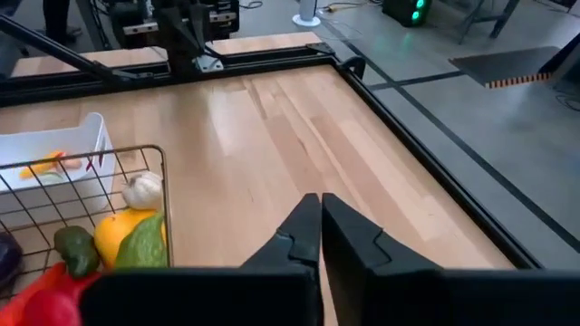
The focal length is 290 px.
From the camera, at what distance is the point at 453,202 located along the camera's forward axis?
493 mm

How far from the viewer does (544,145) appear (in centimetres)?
217.4

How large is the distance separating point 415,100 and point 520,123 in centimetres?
84.3

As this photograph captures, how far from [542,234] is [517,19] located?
4.039 m

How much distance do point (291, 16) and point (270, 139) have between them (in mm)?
3555

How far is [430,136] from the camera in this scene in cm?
211.0

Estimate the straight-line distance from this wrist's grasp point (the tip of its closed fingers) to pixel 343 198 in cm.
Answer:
38.1

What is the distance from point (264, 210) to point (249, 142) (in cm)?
16.0

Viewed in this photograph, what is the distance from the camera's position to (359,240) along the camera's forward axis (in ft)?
0.228

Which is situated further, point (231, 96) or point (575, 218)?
point (575, 218)

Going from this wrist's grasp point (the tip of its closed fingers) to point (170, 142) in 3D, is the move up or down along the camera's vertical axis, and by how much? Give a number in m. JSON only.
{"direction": "up", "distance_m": 0.057}

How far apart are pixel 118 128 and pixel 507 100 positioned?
312.2cm

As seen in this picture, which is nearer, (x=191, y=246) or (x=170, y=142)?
(x=191, y=246)

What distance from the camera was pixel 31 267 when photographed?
0.367 m

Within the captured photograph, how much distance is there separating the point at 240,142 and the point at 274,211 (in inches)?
6.67

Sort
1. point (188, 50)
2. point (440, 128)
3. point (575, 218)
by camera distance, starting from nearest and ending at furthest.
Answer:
point (188, 50)
point (575, 218)
point (440, 128)

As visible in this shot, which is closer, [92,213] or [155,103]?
[92,213]

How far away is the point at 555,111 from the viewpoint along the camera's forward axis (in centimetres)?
252.1

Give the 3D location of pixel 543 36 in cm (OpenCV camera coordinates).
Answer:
(327.8, -163.5, 374.6)

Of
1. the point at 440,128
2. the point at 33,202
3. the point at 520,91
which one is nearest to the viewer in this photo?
the point at 33,202

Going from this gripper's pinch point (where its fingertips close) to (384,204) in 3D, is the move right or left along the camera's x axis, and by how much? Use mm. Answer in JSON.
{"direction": "right", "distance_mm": 145}

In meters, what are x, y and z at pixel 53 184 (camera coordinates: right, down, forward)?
(-0.278, 0.025, 0.342)

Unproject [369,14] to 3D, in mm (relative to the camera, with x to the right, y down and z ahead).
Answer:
(1100, -2052, 3999)

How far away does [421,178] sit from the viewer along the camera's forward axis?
526 millimetres

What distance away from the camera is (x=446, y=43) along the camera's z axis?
3435 millimetres

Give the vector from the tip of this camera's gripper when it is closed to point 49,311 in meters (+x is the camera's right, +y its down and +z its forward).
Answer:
(-0.237, 0.122, 0.165)

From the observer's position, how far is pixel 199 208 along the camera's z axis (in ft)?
1.461
